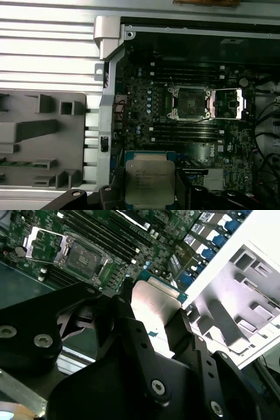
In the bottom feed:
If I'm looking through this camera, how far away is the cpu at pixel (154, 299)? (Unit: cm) Approximately 14.1 cm.
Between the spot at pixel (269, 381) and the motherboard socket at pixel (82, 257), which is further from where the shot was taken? The spot at pixel (269, 381) lies farther out.
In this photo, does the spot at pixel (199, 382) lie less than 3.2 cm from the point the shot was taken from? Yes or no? No
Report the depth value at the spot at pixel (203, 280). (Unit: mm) Roughly 207 mm from the viewpoint.
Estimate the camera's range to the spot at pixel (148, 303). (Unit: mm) Close to 143 mm.
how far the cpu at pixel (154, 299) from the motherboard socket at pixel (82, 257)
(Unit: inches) About 10.2 in.
